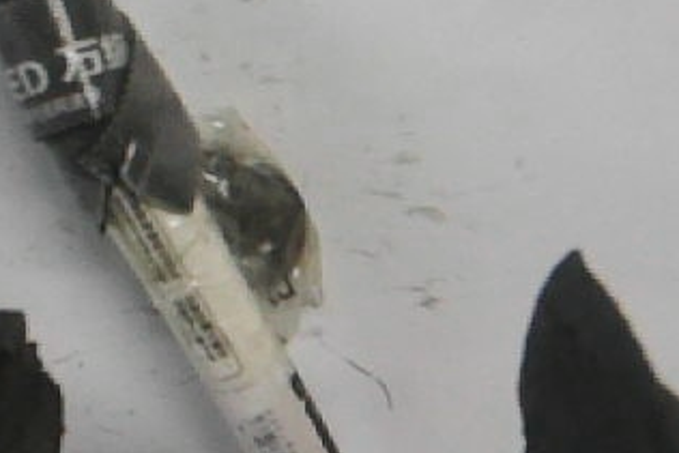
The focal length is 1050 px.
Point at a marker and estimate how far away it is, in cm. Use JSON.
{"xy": [209, 222], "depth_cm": 17.3}
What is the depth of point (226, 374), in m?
0.178
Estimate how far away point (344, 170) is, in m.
0.188
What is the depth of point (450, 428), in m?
0.208
